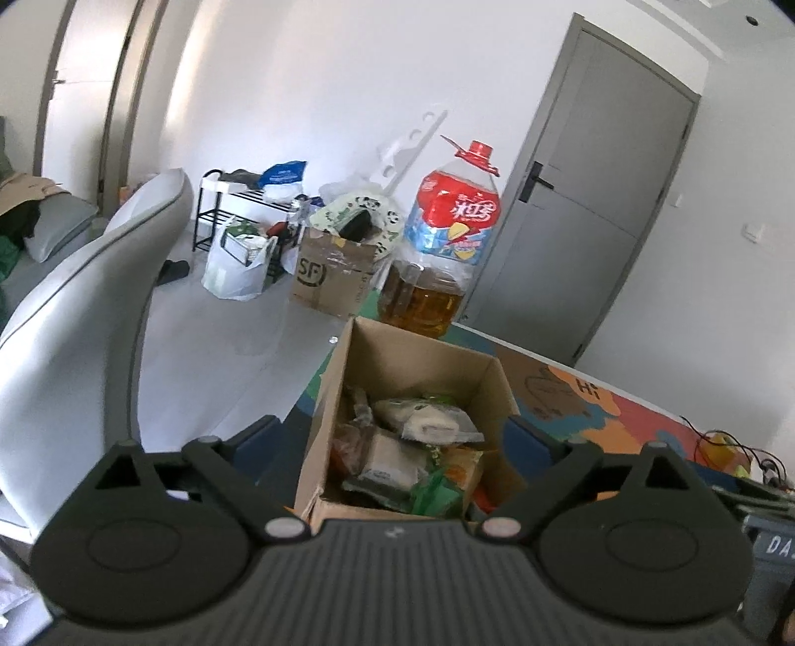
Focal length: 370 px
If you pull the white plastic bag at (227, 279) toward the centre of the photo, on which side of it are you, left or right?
Right.
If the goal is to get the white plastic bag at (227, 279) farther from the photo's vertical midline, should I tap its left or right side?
Right.
